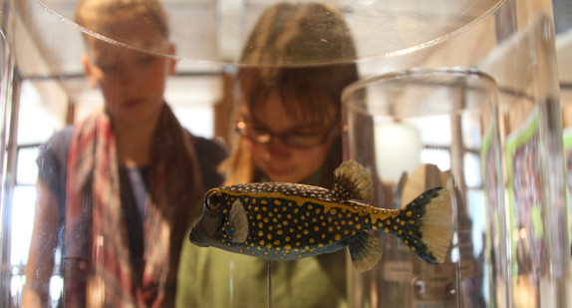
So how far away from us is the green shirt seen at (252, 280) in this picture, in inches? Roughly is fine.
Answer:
Estimated at 41 in.
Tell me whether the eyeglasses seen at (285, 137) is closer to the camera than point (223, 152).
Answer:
yes
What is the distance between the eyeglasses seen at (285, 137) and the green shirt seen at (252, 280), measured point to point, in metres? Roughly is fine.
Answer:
Roughly 0.21 m in a straight line.
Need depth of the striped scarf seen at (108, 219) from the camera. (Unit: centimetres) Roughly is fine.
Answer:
It's 111 cm away.
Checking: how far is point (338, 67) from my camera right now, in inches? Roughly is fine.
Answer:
Depth: 46 in.
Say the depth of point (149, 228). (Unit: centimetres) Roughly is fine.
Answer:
The depth is 120 cm.
